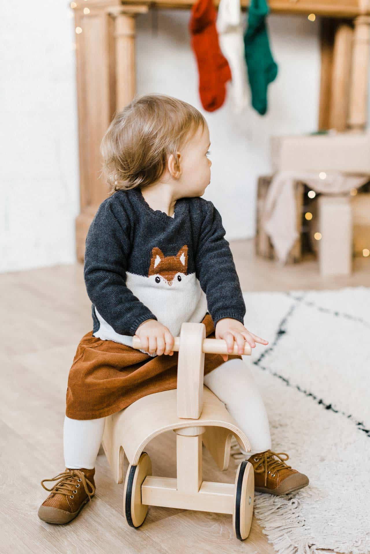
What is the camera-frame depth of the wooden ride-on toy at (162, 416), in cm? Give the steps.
Opposite edges: (190, 323), (241, 541)
Real size across the line of sight ~ 30.1 cm
Size in the image = sqrt((241 - 190)**2 + (541 - 323)**2) = 224 px
Focal length ~ 590 px
Depth = focal length * real size / size in the image = 590 * 30.1 / 224 = 79.3 cm
